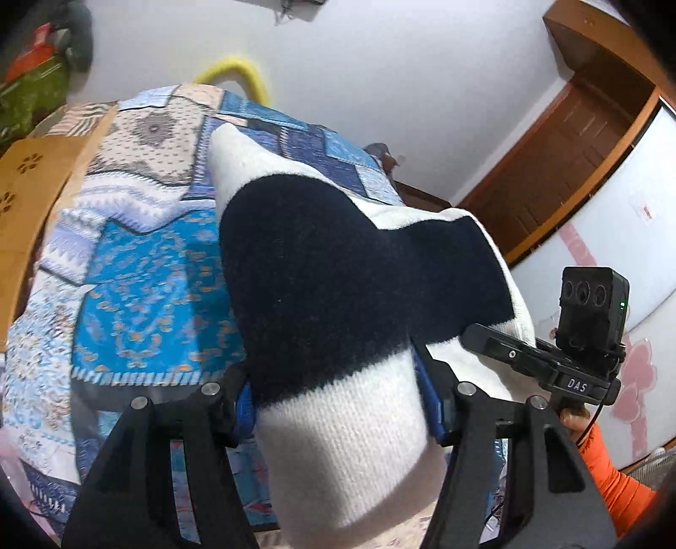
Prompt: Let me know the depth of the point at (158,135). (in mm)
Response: Approx. 376 millimeters.

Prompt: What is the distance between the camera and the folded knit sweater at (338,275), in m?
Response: Approx. 0.102 meters.

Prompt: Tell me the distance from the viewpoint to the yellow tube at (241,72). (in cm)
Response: Approx. 92.9 centimeters.

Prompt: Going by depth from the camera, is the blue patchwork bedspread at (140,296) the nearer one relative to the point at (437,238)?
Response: No.

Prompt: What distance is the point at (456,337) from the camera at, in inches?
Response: Approx. 6.5 inches.

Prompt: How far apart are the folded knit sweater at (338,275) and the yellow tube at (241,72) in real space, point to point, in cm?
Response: Approx. 137.6 centimeters.

